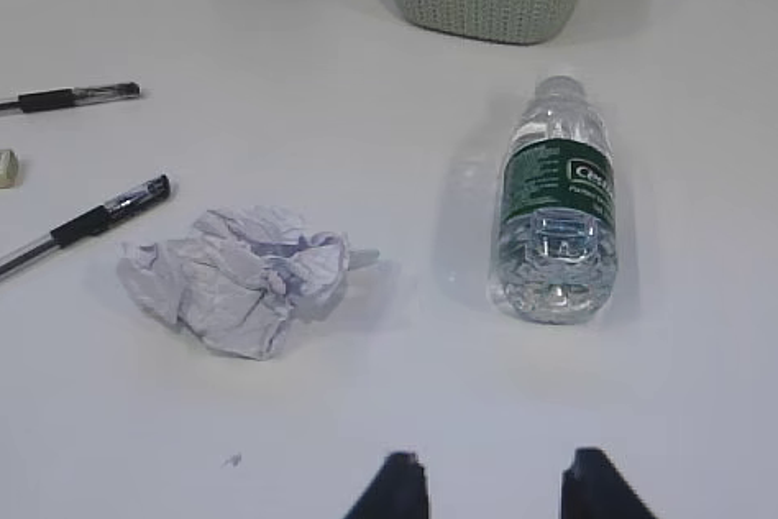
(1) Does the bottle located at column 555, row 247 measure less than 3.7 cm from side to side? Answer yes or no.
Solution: no
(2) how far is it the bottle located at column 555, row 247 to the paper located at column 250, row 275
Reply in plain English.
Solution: Around 14.2 cm.
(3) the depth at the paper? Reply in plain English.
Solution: The camera is 36.6 cm from the paper.
